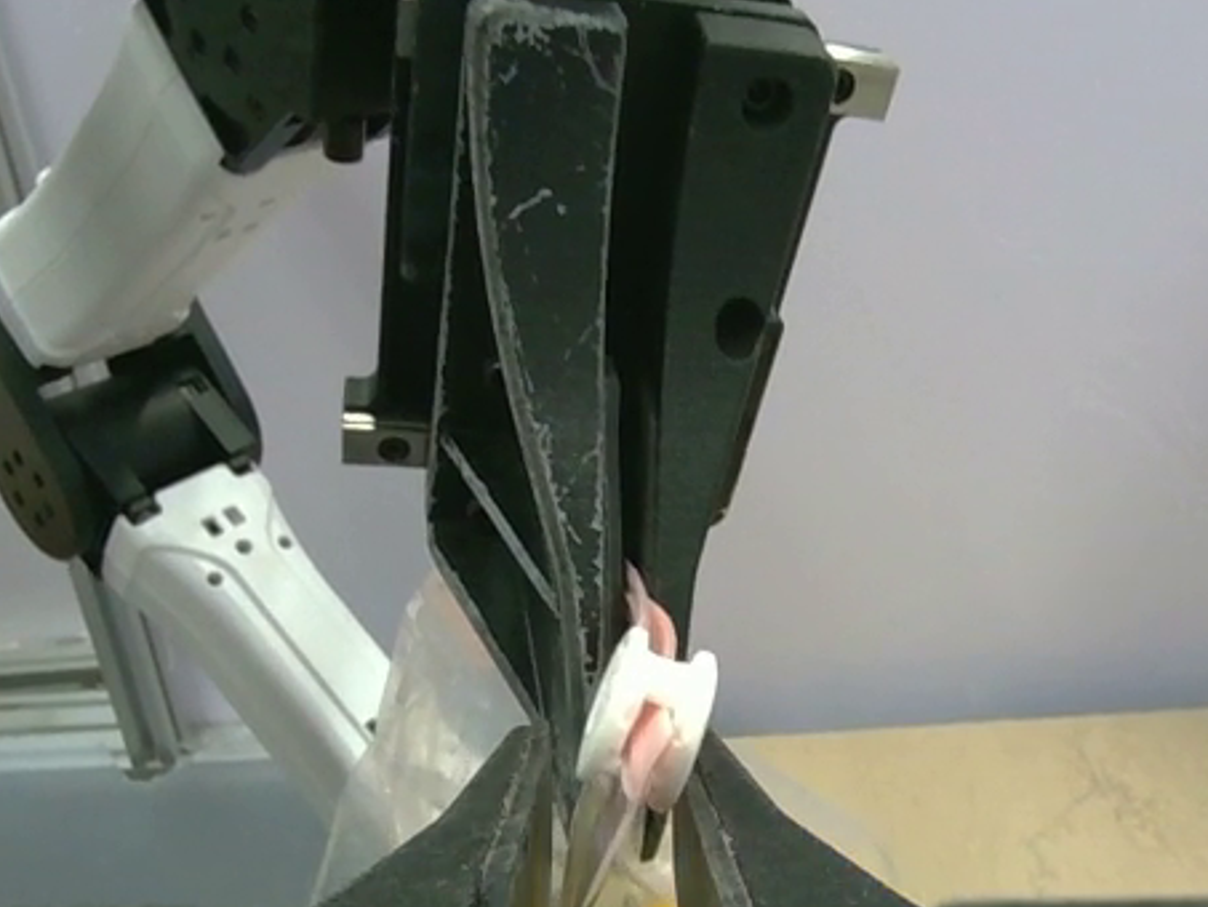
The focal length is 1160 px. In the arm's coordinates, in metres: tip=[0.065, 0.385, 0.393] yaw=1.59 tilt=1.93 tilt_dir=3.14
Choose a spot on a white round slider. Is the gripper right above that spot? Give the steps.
White round slider: at (649, 718)
Where the gripper would land: below the picture
Offset right in the picture: about 0.005 m
Offset up in the picture: about -0.025 m, ignoring height (the point only appears above the landing spot because of the viewpoint)
Picture right, in the arm's axes = (cos(yaw), sin(yaw)) = (cos(1.59), sin(1.59)) = (-0.019, 1.000)
Picture up, in the arm's axes = (-sin(yaw), cos(yaw)) = (-1.000, -0.019)
Move = offset right * picture right + offset up * picture up = 0.005 * (-0.019, 1.000) + (-0.025) * (-1.000, -0.019) = (0.025, 0.005) m
Target = tip + move = (0.065, 0.385) + (0.025, 0.005) = (0.090, 0.390) m
Length of the move = sqrt(0.025^2 + 0.005^2) = 0.025 m
Lined up (within 0.02 m)? 0.025 >= 0.02, so no
